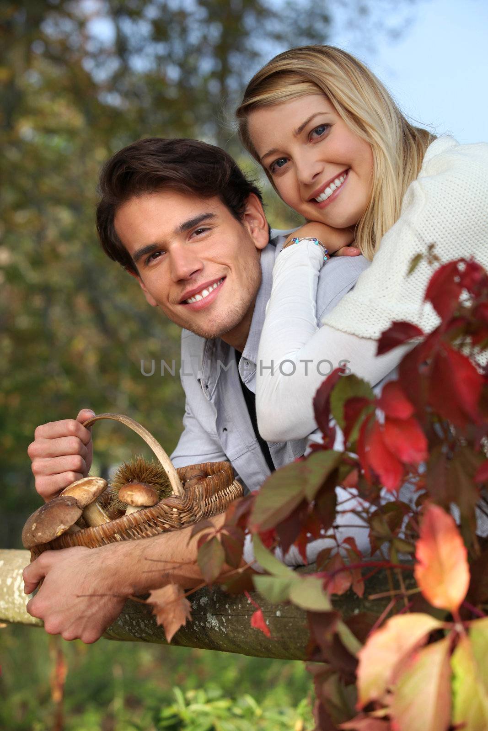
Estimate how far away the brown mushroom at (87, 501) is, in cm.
261.9
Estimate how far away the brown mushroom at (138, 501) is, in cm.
260.8
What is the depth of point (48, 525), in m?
2.597
